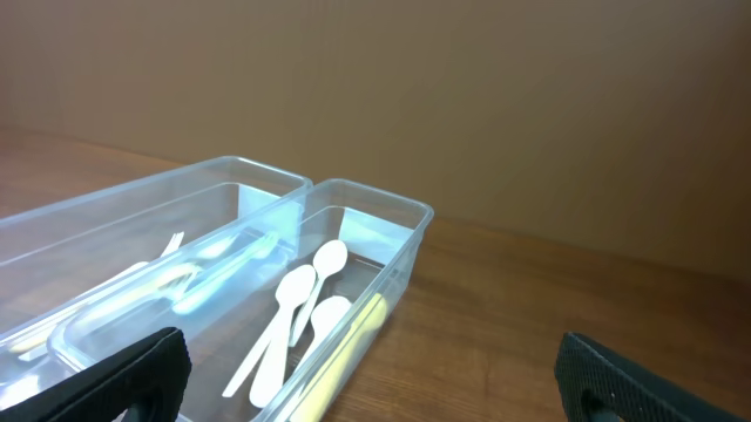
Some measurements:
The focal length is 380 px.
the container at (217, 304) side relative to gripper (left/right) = left
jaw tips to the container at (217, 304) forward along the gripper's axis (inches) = 8.5
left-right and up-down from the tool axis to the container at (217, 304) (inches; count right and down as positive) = -5.8, 6.2
